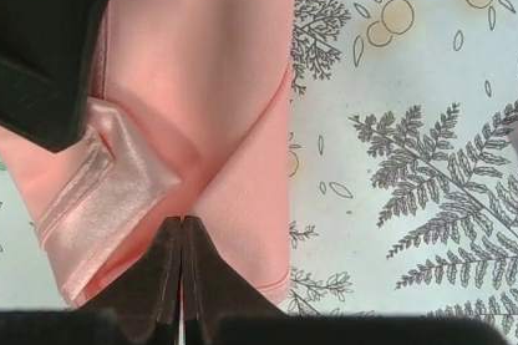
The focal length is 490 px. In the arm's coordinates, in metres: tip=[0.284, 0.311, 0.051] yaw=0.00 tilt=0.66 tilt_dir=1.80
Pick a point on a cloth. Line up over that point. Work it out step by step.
Cloth: pixel (188, 122)
Where the gripper would land: (192, 210)
Offset right in the image: about -0.002 m
Offset up in the image: about 0.029 m
Image right, in the arm's axes = (cos(yaw), sin(yaw)) = (cos(0.00), sin(0.00)) = (1.000, 0.000)
Image up, in the arm's axes = (-sin(yaw), cos(yaw)) = (0.000, 1.000)
Move = offset right * image right + offset up * image up = -0.002 * (1.000, 0.000) + 0.029 * (0.000, 1.000) = (-0.002, 0.029) m
Target = tip + move = (0.284, 0.311) + (-0.002, 0.029) = (0.282, 0.340) m
Distance to move = sqrt((-0.002)^2 + 0.029^2) = 0.029 m
Lined up to begin with (within 0.02 m)? 0.029 >= 0.02, so no
